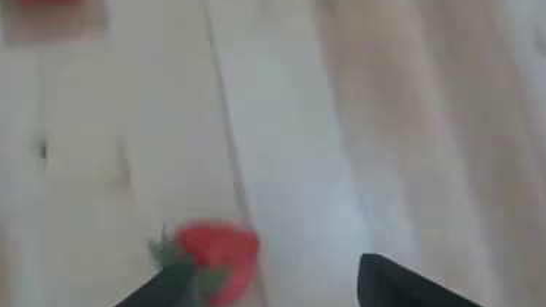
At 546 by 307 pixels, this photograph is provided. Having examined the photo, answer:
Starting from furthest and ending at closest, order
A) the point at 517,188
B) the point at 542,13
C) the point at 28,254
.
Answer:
1. the point at 542,13
2. the point at 517,188
3. the point at 28,254

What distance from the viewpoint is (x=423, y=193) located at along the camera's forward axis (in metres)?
0.194

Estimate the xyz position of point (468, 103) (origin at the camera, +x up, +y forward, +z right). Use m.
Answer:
(0.020, 0.208, 0.081)

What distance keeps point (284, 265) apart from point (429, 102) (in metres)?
0.092

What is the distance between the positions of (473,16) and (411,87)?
45 millimetres

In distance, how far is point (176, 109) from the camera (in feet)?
0.649

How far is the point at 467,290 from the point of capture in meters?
0.184

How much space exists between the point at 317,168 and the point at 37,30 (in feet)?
0.444

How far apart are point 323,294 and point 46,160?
0.123 metres

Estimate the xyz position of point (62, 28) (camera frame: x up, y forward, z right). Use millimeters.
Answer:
(54, 206, -92)

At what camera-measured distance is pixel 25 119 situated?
0.192 m

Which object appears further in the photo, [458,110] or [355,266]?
[458,110]

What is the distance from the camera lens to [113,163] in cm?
18.9

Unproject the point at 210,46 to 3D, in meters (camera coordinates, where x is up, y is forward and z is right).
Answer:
(0.046, 0.208, -0.027)

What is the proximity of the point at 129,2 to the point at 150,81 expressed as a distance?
0.131ft

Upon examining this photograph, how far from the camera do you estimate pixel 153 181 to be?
7.40 inches

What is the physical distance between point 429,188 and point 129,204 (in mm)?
120

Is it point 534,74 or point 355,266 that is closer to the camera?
point 355,266

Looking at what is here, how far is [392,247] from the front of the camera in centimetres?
18.7

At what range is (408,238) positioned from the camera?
188 millimetres

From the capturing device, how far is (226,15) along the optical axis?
21.3 centimetres

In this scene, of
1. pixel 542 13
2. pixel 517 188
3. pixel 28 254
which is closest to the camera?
pixel 28 254

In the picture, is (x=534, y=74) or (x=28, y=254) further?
(x=534, y=74)
